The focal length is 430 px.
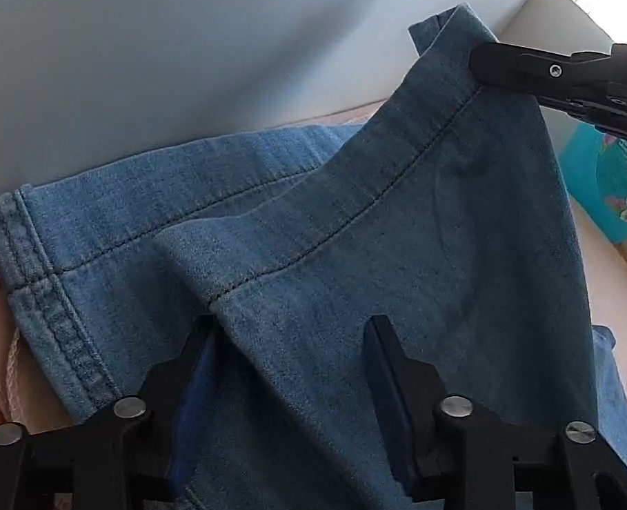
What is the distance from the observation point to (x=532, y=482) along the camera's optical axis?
0.070 metres

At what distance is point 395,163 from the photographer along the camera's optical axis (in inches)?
6.28

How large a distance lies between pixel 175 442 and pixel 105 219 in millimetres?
83

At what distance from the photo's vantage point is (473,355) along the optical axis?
153mm

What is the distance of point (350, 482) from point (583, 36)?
0.543 m

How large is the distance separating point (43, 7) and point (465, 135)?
0.493 feet

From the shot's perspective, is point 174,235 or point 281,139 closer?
point 174,235

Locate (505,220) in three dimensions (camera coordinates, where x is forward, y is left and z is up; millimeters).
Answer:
(157, -76, 12)

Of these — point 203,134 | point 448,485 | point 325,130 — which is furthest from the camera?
point 325,130

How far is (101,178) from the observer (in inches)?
5.22

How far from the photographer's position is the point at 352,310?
140 millimetres

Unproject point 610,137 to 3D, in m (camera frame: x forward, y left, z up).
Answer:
(0.382, -0.335, 0.122)

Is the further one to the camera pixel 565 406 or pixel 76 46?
pixel 565 406

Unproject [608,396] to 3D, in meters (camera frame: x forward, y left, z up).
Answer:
(0.207, -0.180, -0.090)

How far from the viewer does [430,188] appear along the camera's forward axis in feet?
0.527

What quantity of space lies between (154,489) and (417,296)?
11.2 centimetres

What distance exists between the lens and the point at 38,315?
9.9 centimetres

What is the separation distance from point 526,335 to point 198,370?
125 mm

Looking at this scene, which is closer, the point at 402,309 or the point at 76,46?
the point at 76,46

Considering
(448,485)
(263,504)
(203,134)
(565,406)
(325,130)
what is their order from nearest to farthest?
1. (448,485)
2. (263,504)
3. (565,406)
4. (203,134)
5. (325,130)

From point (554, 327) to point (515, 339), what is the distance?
0.055 ft

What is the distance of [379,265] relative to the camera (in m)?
0.151

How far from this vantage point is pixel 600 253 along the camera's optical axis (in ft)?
1.190
